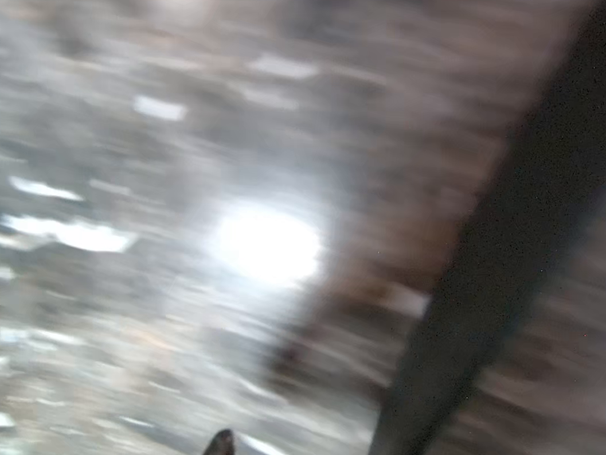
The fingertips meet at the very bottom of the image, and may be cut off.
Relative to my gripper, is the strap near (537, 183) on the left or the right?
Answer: Easy: right.
